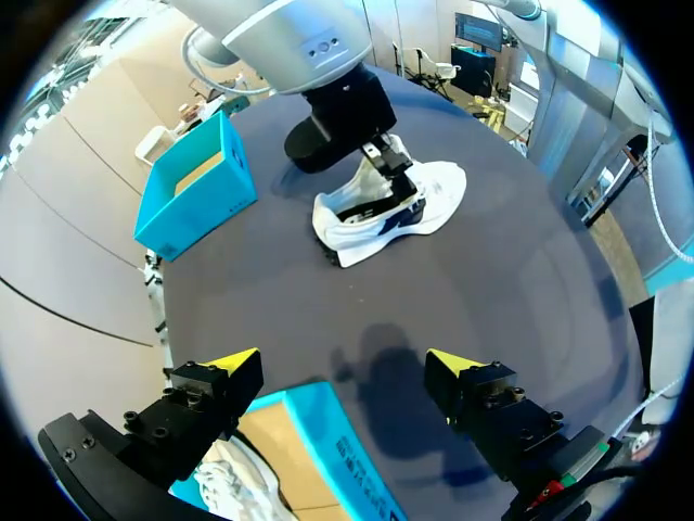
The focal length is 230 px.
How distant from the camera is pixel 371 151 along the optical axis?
0.21 m

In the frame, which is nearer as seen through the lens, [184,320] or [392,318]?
[392,318]

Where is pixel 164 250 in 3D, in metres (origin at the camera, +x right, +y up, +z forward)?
(-0.452, 0.039, 0.443)

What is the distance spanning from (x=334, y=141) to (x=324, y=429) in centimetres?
29.2

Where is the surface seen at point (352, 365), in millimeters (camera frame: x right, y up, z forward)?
(12, -146, 316)

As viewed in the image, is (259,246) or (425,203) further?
(259,246)

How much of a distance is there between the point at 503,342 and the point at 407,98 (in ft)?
2.34

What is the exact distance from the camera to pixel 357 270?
374 mm

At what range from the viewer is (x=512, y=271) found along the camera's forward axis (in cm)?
31.6

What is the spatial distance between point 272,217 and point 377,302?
278mm

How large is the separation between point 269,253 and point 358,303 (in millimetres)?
198

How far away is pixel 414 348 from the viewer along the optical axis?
0.31 m

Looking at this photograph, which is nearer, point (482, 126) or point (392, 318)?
point (392, 318)

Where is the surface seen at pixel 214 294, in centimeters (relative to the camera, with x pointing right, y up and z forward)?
(-26.8, -5.9, 41.5)

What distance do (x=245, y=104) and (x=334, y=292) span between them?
7.027ft

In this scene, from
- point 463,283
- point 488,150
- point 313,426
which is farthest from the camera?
point 488,150

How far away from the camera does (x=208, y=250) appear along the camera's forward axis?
0.47m

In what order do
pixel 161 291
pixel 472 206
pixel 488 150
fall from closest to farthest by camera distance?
pixel 472 206 < pixel 488 150 < pixel 161 291

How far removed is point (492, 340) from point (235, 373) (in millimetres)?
347

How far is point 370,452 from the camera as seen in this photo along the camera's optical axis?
0.837 ft

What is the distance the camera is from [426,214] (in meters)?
0.35

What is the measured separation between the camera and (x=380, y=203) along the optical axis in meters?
0.37

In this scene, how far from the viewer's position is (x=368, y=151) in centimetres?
21.3
